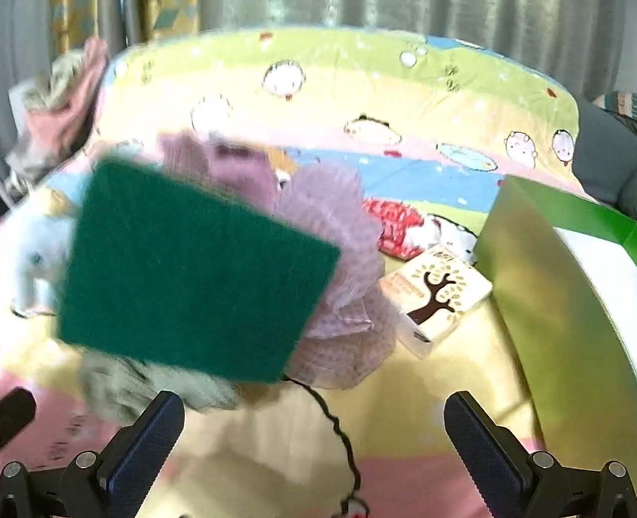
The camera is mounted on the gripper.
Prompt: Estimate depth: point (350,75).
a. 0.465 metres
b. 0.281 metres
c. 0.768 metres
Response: a

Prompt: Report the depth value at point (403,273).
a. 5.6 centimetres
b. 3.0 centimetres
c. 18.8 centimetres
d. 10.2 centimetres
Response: c

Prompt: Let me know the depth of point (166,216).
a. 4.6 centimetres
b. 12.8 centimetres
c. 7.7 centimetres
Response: c

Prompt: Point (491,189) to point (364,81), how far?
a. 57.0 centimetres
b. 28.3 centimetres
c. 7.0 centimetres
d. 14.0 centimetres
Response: b

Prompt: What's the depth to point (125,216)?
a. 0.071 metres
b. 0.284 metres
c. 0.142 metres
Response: a

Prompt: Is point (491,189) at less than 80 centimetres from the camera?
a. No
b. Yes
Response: b

